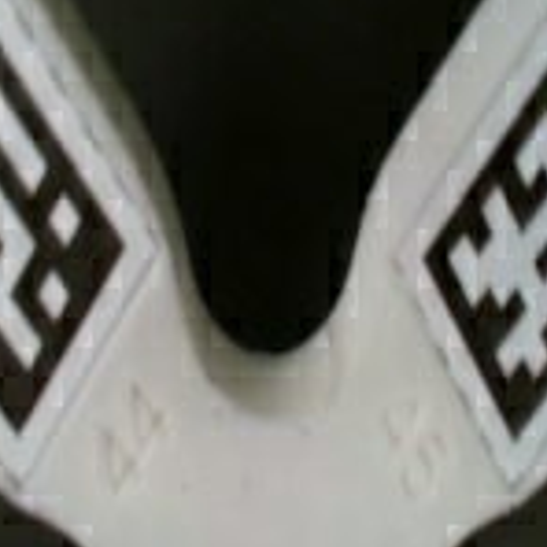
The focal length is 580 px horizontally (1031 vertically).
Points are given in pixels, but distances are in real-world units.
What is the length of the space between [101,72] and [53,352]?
0.068ft

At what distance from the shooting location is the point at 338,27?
0.357 ft

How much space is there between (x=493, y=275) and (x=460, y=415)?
0.037 ft

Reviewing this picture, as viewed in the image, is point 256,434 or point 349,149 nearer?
point 256,434

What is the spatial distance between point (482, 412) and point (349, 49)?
4.9 centimetres

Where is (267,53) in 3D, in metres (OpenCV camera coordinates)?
(-0.001, -0.023, 0.109)

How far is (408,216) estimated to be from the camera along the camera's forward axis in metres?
0.073

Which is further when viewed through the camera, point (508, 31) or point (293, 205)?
point (293, 205)

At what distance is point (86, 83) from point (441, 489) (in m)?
0.054

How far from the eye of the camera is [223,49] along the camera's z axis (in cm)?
10.8

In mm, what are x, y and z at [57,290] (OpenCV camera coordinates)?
(-26, 1, 72)

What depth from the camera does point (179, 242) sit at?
7.8cm

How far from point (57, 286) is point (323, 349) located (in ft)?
0.116

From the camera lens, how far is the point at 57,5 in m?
0.071

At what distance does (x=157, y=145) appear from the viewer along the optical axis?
110mm

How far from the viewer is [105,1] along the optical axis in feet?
0.347

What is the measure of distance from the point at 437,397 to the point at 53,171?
0.166 feet

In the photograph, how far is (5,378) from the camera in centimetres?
7.3

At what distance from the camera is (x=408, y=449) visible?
7.7 centimetres

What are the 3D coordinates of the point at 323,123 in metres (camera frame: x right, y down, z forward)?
(0.009, -0.016, 0.111)

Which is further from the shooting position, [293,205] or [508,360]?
[293,205]
